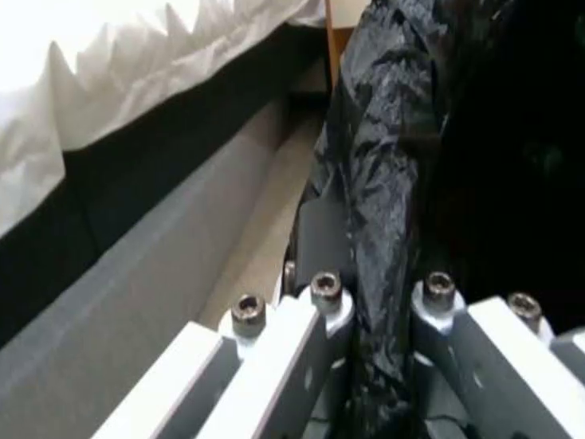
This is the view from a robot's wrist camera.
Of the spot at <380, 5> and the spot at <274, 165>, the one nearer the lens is the spot at <380, 5>.
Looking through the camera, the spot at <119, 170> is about 54.1 centimetres away.
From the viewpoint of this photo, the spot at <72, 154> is 47.2 centimetres away.
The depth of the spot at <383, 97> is 11.0 centimetres.
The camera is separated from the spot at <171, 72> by 57.2 centimetres.
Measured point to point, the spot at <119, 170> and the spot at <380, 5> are 49.2 centimetres apart.
